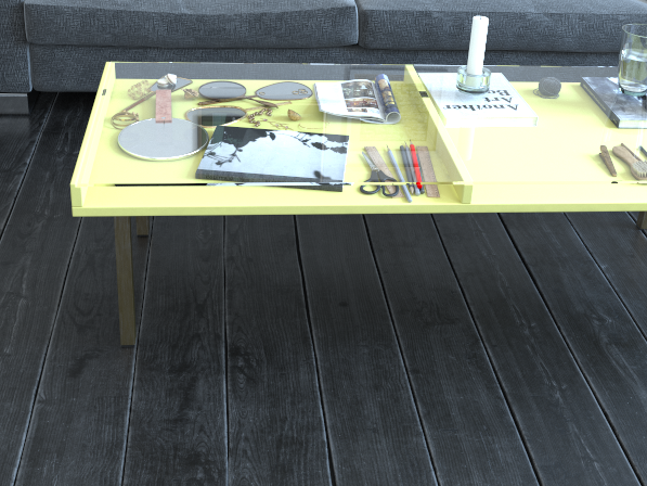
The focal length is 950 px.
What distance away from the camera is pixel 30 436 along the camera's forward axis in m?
1.69

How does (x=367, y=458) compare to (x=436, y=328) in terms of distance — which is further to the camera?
(x=436, y=328)

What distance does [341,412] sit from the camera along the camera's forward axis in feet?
5.83

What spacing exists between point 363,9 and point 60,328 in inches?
52.3

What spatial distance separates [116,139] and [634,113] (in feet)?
20.3

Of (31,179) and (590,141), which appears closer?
(31,179)

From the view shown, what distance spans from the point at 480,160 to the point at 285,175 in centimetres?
235

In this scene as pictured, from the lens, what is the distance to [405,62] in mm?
2850

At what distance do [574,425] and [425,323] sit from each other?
39 cm

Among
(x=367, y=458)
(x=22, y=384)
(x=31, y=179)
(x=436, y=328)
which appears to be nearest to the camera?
(x=367, y=458)

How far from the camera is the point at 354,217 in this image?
240cm

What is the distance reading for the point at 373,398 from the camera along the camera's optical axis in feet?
5.95

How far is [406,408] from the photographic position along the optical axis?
1.79m

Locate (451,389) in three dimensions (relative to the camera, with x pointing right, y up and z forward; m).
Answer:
(0.24, -0.28, 1.85)

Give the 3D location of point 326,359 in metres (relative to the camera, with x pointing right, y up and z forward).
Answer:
(0.01, -0.23, 1.90)

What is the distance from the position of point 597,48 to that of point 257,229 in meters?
1.26

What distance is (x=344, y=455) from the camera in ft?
5.53

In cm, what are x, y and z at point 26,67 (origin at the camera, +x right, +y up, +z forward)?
(-86, 51, 274)

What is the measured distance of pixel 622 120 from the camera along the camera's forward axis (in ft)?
36.9

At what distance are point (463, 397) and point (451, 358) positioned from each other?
12 cm

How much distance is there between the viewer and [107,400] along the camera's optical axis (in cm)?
177

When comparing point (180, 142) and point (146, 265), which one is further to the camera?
point (180, 142)

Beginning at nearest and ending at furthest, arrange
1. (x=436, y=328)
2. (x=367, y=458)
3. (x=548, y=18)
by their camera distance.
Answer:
(x=367, y=458) → (x=436, y=328) → (x=548, y=18)
